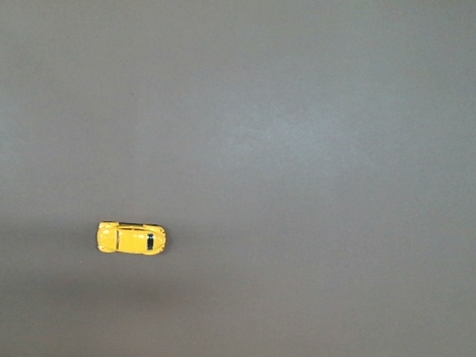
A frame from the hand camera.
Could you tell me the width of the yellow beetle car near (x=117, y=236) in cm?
4

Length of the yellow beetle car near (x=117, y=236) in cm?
10

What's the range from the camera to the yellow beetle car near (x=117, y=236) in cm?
59

